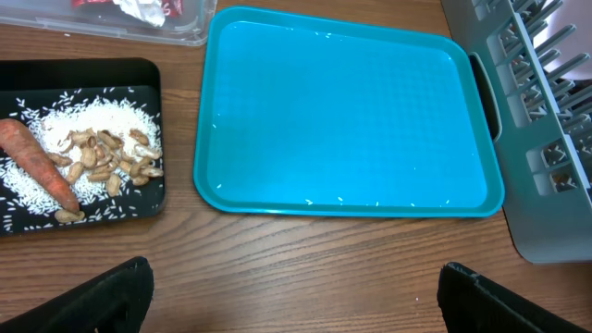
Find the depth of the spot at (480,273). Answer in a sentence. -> That's 38.2 centimeters.
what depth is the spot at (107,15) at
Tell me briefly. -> 38.0 centimeters or so.
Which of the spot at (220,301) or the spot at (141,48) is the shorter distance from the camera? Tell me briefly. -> The spot at (220,301), it seems.
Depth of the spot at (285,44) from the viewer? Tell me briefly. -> Roughly 44.3 centimeters from the viewpoint.
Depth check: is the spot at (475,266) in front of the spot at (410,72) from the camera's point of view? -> Yes
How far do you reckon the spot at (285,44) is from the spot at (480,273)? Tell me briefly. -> Just about 41.0 centimeters.
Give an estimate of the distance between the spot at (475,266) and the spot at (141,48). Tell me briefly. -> About 52.2 centimeters, straight-line.
